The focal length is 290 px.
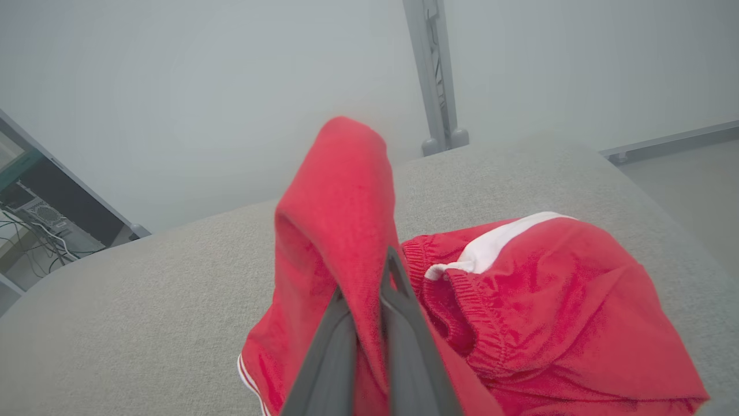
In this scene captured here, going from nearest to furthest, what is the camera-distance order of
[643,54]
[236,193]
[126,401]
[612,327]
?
[612,327], [126,401], [643,54], [236,193]

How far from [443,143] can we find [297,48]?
0.38 meters

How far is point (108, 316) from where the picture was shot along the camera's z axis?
0.36 m

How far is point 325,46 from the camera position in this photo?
0.53m

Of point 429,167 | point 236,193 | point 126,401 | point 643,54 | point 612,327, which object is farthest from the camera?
point 236,193

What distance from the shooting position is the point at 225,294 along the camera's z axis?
1.027ft

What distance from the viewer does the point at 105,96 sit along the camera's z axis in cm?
56.5

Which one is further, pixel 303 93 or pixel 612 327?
pixel 303 93

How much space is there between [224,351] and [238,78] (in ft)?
1.68

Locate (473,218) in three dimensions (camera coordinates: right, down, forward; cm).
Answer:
(10.8, 1.2, 28.8)

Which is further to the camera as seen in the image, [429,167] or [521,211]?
[429,167]

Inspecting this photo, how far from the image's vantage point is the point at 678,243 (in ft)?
0.66

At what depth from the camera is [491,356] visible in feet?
0.48

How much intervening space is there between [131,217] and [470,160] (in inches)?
35.58

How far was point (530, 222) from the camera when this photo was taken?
199mm

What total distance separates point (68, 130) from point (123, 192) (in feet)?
0.60

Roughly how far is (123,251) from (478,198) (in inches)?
23.59

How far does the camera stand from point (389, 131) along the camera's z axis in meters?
0.65

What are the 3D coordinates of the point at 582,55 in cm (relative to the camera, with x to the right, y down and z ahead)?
(41.4, -28.9, 52.7)

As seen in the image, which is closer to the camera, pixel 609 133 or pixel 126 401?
pixel 126 401

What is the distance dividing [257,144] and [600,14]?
724 mm

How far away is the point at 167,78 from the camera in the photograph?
0.55m

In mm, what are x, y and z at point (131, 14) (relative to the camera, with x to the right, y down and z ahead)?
(-414, -337, 476)
